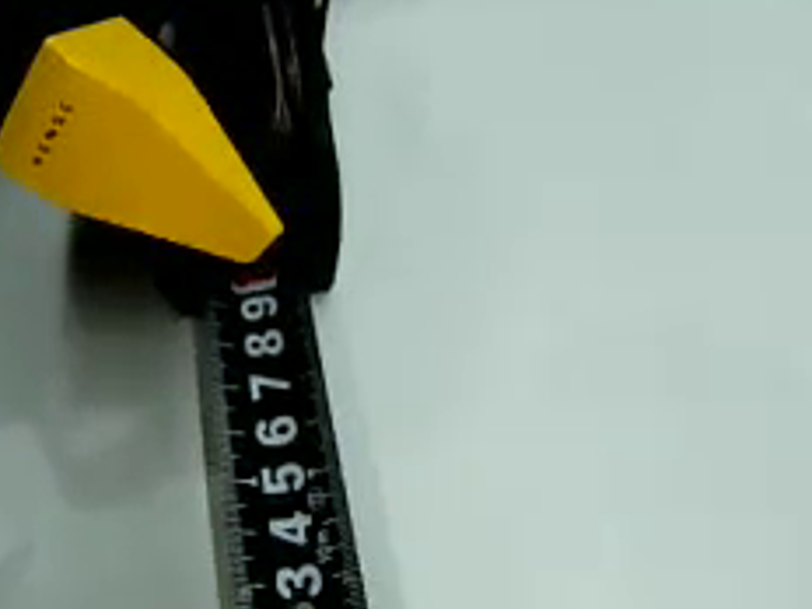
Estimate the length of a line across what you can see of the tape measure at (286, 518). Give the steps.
Real size ~ 2.2 cm
Edges: (218, 531), (345, 507)
Size in the image = sqrt((345 - 218)**2 + (531 - 507)**2) = 129 px
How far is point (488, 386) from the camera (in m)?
0.159
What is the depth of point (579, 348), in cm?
16.1
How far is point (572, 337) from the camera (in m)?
0.162
